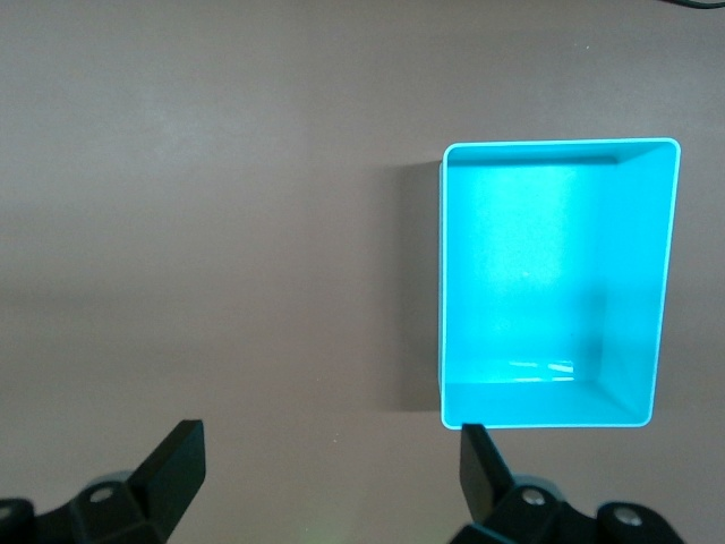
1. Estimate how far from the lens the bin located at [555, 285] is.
~568 millimetres
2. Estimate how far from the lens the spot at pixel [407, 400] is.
~608 millimetres
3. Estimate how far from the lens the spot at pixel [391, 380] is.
~602 millimetres
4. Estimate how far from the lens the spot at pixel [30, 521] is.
~101 millimetres
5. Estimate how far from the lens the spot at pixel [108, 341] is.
~603 millimetres
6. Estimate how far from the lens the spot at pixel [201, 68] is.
~530 millimetres
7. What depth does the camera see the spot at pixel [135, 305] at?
~592 millimetres
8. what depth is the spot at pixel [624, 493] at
~625 millimetres
